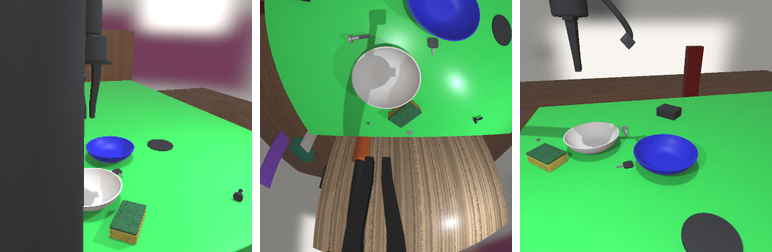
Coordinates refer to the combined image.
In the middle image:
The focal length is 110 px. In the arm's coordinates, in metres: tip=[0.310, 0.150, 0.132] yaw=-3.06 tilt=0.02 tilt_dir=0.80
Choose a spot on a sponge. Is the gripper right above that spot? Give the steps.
Sponge: pixel (404, 114)
Going straight down, the gripper lands at: (384, 78)
Error right in the picture ≈ 0.057 m
Error up in the picture ≈ -0.096 m
Picture right, in the arm's axes = (cos(yaw), sin(yaw)) = (cos(-3.06), sin(-3.06)) = (-0.997, -0.082)
Picture up, in the arm's axes = (-sin(yaw), cos(yaw)) = (0.082, -0.997)
Move = error right · picture right + error up · picture up = 0.057 · (-0.997, -0.082) + (-0.096) · (0.082, -0.997) = (-0.065, 0.091) m
New position = tip + move = (0.310, 0.150) + (-0.065, 0.091) = (0.245, 0.241) m
Distance to move = √((-0.065)² + 0.091²) = 0.112 m
Lined up (within 0.02 m)? 0.112 ≥ 0.02, so no
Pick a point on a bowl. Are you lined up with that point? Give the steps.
Bowl: pixel (386, 77)
Going straight down, the gripper lands at: (384, 78)
Error right in the picture ≈ 0.004 m
Error up in the picture ≈ 0.003 m
Picture right, in the arm's axes = (cos(yaw), sin(yaw)) = (cos(-3.06), sin(-3.06)) = (-0.997, -0.082)
Picture up, in the arm's axes = (-sin(yaw), cos(yaw)) = (0.082, -0.997)
Move = error right · picture right + error up · picture up = 0.004 · (-0.997, -0.082) + 0.003 · (0.082, -0.997) = (-0.004, -0.003) m
New position = tip + move = (0.310, 0.150) + (-0.004, -0.003) = (0.306, 0.147) m
Distance to move = √((-0.004)² + (-0.003)²) = 0.005 m
Lined up (within 0.02 m)? 0.005 < 0.02, so yes
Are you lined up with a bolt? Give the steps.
Bolt: pixel (352, 38)
Going straight down, the gripper lands at: (384, 78)
Error right in the picture ≈ -0.068 m
Error up in the picture ≈ 0.109 m
Picture right, in the arm's axes = (cos(yaw), sin(yaw)) = (cos(-3.06), sin(-3.06)) = (-0.997, -0.082)
Picture up, in the arm's axes = (-sin(yaw), cos(yaw)) = (0.082, -0.997)
Move = error right · picture right + error up · picture up = -0.068 · (-0.997, -0.082) + 0.109 · (0.082, -0.997) = (0.077, -0.103) m
New position = tip + move = (0.310, 0.150) + (0.077, -0.103) = (0.387, 0.047) m
Distance to move = √(0.077² + (-0.103)²) = 0.129 m
Lined up (within 0.02 m)? 0.129 ≥ 0.02, so no
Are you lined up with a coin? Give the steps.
Coin: pixel (409, 132)
Going straight down, the gripper lands at: (384, 78)
Error right in the picture ≈ 0.092 m
Error up in the picture ≈ -0.213 m
Picture right, in the arm's axes = (cos(yaw), sin(yaw)) = (cos(-3.06), sin(-3.06)) = (-0.997, -0.082)
Picture up, in the arm's axes = (-sin(yaw), cos(yaw)) = (0.082, -0.997)
Move = error right · picture right + error up · picture up = 0.092 · (-0.997, -0.082) + (-0.213) · (0.082, -0.997) = (-0.109, 0.205) m
New position = tip + move = (0.310, 0.150) + (-0.109, 0.205) = (0.201, 0.355) m
Distance to move = √((-0.109)² + 0.205²) = 0.232 m
Lined up (within 0.02 m)? 0.232 ≥ 0.02, so no
